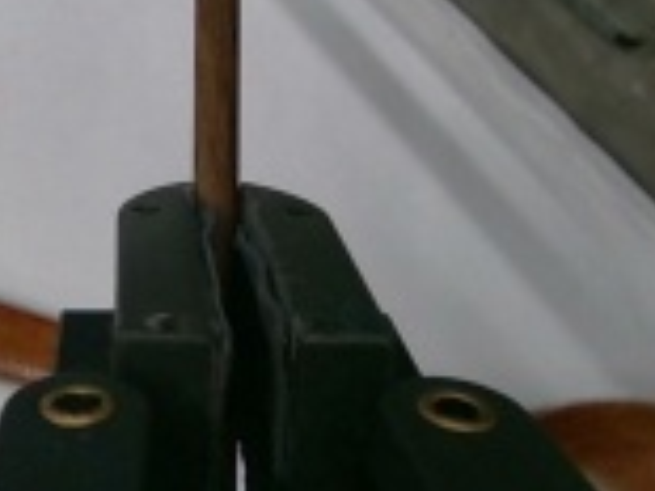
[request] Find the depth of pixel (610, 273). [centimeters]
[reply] Around 19.4 cm.
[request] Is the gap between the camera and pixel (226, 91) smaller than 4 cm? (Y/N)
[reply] N
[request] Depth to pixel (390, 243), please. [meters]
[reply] 0.195 m, roughly.
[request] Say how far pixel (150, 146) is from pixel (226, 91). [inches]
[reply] It comes to 4.6 in.
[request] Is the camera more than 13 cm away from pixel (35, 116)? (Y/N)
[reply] Y
